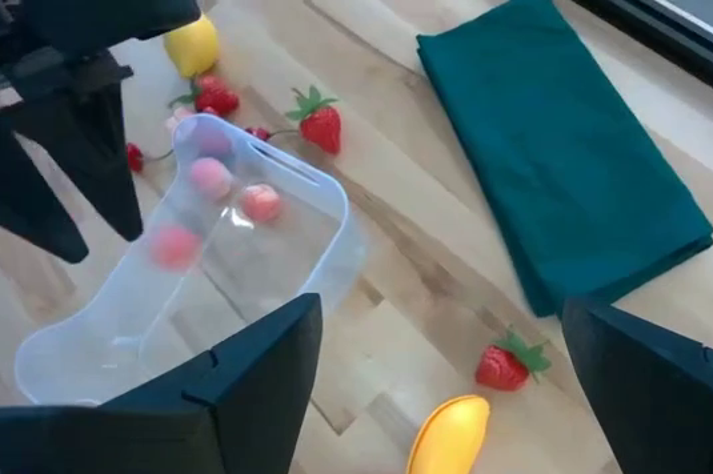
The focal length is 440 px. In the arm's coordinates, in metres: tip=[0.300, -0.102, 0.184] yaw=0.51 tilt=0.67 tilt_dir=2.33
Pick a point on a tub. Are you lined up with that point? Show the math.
Tub: at (191, 285)
Spot straight below the gripper: (485, 344)
Gap right in the picture ≈ -0.226 m
Gap up in the picture ≈ 0.047 m
Picture right, in the arm's axes = (cos(yaw), sin(yaw)) = (cos(0.51), sin(0.51)) = (0.873, 0.488)
Picture up, in the arm's axes = (-sin(yaw), cos(yaw)) = (-0.488, 0.873)
Move = gap right × picture right + gap up × picture up = -0.226 × (0.873, 0.488) + 0.047 × (-0.488, 0.873) = (-0.220, -0.069) m
Target = tip + move = (0.300, -0.102) + (-0.220, -0.069) = (0.080, -0.171) m
Length of the move = √((-0.220)² + (-0.069)²) = 0.231 m
Lined up (within 0.02 m)? 0.231 ≥ 0.02, so no
